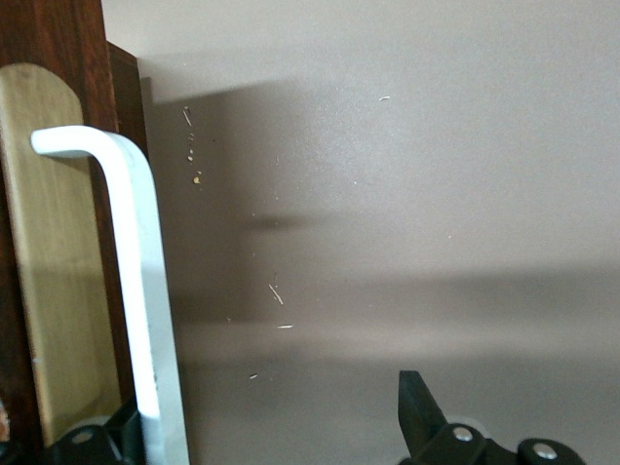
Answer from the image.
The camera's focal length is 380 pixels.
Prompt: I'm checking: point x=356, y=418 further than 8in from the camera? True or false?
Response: true

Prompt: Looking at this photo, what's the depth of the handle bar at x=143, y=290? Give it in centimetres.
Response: 11.2cm

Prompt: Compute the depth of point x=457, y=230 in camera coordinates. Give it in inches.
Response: 9.2in

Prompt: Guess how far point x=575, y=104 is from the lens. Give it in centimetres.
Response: 21.1cm

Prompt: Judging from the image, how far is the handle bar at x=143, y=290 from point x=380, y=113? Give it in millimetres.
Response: 182mm

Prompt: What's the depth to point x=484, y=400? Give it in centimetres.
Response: 23.9cm

